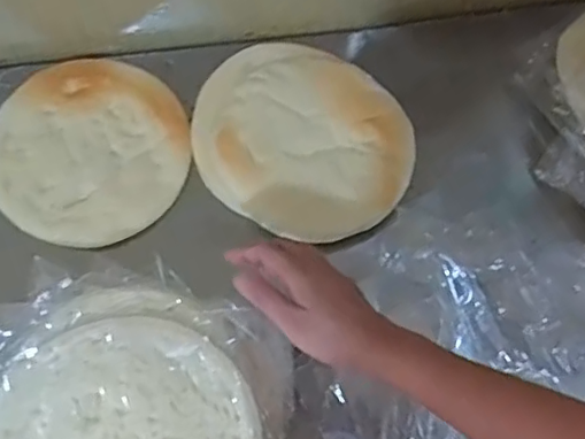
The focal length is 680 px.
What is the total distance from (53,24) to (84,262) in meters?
0.276

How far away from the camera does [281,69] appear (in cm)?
71.3

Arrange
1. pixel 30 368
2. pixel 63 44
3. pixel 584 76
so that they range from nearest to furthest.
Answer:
1. pixel 30 368
2. pixel 584 76
3. pixel 63 44

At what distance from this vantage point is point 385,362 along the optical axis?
0.452 metres

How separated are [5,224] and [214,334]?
0.873 feet

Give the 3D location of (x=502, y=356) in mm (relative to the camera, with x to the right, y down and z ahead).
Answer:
(192, 126, 626)

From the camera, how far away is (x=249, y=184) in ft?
2.185

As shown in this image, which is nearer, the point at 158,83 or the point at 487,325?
the point at 487,325

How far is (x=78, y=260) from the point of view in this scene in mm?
657

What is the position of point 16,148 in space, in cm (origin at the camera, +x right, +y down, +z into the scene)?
(-27.8, -7.1, 68.7)

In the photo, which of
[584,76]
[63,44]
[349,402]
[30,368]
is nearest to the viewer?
[30,368]

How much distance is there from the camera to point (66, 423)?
20.27 inches

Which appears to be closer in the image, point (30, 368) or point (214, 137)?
point (30, 368)

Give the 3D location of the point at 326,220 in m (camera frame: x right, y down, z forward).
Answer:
(0.034, 0.001, 0.674)

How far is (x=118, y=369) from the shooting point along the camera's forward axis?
527 mm

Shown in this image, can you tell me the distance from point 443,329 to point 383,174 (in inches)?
6.64

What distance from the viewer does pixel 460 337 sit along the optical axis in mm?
601

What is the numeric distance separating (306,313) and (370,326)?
4.5cm

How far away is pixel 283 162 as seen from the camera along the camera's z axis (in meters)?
0.675

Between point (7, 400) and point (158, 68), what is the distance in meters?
0.398

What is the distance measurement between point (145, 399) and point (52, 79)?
36.8 centimetres

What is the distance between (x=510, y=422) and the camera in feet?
1.364

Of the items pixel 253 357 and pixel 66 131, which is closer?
pixel 253 357
